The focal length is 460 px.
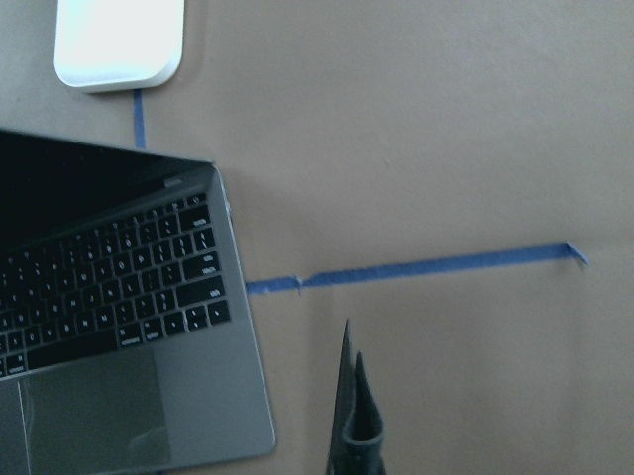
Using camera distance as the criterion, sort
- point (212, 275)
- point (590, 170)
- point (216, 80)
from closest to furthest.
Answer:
point (590, 170) < point (212, 275) < point (216, 80)

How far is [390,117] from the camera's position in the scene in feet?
1.051

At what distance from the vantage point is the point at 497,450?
28.1 cm

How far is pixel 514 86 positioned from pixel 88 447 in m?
0.413

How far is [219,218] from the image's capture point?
0.347 m

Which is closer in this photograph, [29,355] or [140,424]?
[140,424]

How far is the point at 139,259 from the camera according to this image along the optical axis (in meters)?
0.361

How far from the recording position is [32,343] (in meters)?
0.386

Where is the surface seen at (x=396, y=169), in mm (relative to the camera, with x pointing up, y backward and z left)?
(46, -315, -54)

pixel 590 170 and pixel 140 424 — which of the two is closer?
pixel 590 170

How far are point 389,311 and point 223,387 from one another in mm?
133

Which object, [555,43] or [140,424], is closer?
[555,43]

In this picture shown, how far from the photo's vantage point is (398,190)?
31.3 centimetres

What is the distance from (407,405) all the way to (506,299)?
94 mm

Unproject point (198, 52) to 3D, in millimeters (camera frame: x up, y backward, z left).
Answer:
(149, -373, 97)

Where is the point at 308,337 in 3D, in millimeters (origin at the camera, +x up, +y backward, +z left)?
(-72, -323, 7)

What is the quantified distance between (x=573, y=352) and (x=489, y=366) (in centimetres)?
4.9

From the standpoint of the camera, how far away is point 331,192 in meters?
0.328

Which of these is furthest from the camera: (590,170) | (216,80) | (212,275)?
(216,80)

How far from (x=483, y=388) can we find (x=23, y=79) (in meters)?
0.470

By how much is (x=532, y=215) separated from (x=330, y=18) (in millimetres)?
202

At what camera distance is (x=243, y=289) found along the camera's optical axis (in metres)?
0.338

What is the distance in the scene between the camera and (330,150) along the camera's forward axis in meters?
0.331
